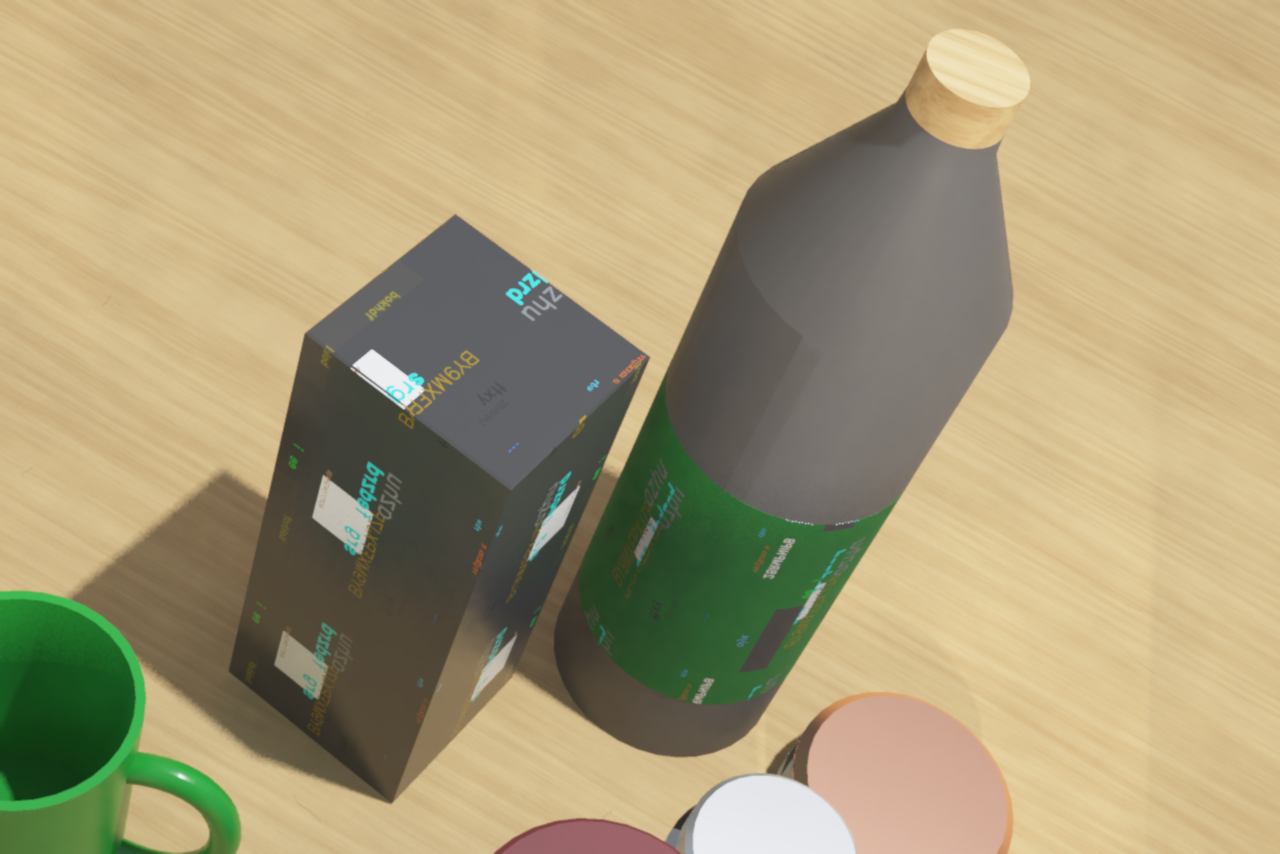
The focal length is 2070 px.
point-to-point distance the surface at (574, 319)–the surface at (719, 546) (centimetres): 10
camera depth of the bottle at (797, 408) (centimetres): 61
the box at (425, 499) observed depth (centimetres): 61
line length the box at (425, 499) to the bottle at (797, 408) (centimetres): 11
